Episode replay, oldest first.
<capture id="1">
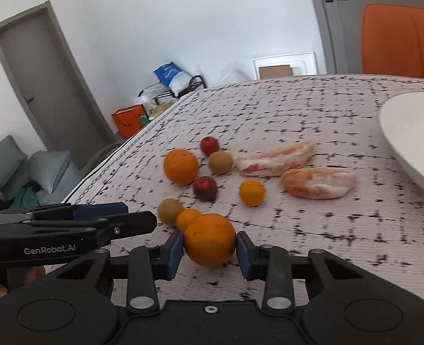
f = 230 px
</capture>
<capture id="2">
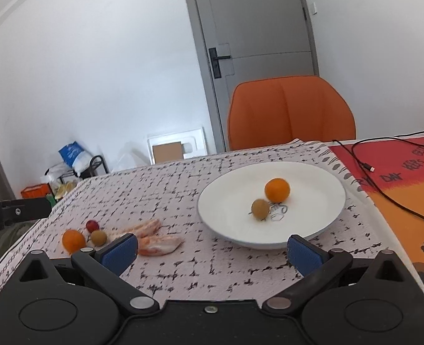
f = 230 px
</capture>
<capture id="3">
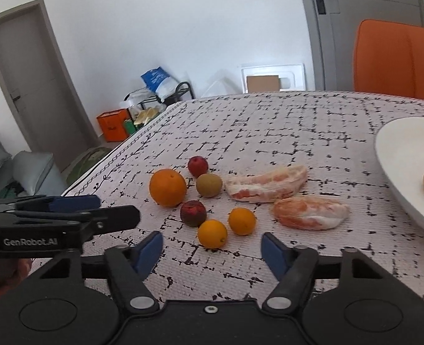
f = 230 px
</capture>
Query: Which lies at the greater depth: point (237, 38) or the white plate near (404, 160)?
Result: point (237, 38)
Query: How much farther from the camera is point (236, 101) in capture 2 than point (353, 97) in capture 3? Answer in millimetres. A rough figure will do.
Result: 405
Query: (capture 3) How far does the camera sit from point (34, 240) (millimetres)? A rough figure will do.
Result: 95
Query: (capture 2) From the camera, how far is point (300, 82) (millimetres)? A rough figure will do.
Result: 796
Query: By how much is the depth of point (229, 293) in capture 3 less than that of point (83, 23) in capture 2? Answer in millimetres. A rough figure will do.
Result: 1295
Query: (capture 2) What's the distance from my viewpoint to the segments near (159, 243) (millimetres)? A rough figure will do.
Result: 286
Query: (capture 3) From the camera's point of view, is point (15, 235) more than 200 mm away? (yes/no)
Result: No.
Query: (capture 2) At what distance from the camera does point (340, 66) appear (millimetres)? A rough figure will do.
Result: 1170
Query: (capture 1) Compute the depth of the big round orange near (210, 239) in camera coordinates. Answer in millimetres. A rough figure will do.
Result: 127
